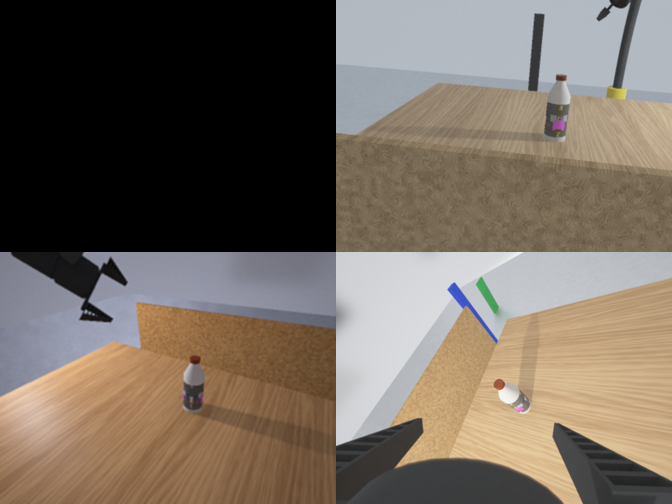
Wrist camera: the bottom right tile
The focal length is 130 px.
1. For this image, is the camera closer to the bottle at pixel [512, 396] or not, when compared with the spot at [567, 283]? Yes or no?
yes
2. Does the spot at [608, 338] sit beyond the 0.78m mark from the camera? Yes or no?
no
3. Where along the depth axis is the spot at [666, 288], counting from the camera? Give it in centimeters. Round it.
The spot at [666, 288] sits about 44cm away.
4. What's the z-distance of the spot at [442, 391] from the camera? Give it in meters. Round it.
That's 0.76m.
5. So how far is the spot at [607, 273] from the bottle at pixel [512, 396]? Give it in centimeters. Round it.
They're about 232cm apart.
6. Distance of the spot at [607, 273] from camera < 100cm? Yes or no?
no
